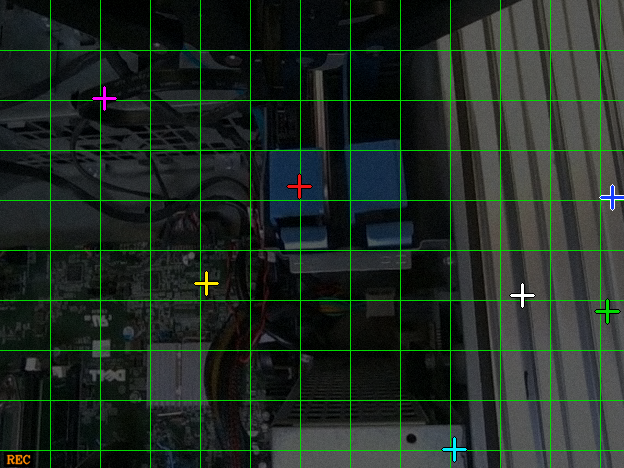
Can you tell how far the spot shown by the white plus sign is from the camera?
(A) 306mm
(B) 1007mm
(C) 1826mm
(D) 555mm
A
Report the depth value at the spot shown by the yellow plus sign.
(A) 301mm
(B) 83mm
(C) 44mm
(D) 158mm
A
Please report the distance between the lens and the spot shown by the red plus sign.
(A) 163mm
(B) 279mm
A
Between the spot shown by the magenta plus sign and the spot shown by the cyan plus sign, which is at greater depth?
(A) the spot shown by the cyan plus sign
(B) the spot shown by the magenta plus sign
B
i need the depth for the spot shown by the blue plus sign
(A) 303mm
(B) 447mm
A
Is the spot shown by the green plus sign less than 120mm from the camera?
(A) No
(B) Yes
A
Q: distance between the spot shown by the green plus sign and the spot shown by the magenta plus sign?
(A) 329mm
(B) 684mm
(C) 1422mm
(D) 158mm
A
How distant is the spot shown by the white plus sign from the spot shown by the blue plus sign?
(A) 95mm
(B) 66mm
A
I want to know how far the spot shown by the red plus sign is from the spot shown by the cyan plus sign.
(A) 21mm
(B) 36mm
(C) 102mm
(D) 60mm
C
